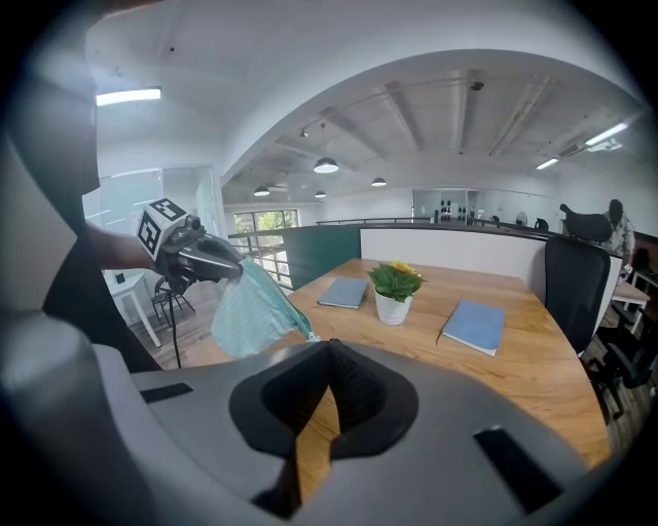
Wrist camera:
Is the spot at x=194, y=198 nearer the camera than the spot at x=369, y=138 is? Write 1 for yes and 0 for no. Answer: 1
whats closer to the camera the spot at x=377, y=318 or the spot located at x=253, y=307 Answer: the spot located at x=253, y=307
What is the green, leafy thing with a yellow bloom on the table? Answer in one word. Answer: Plant
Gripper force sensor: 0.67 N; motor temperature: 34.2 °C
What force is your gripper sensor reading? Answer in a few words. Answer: 0.67 N
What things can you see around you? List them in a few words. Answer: Table, potted plant, two notebooks, cloth, chairs, lamps
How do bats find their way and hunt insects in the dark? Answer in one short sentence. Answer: Many bats use echolocation, making calls and listening for the echoes.
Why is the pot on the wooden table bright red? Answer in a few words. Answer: It isn't red; it's white.
